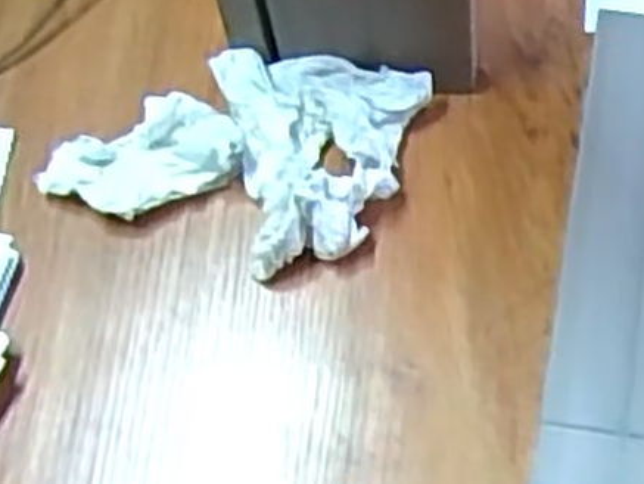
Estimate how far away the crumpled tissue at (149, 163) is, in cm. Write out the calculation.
Edges: (40, 191), (234, 121)
True span ≈ 9.0 cm
Span in pixels = √((234 - 40)² + (191 - 121)²) = 206 px
Focal length ≈ 1140 px
Depth = focal length · true span / span in pixels = 1140 · 9.0 / 206 = 49.8 cm
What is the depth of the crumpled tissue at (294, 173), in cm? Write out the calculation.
Edges: (258, 53), (258, 281)
True span ≈ 9.8 cm
Span in pixels = 281 - 53 = 228 px
Depth = focal length · true span / span in pixels = 1140 · 9.8 / 228 = 49.0 cm
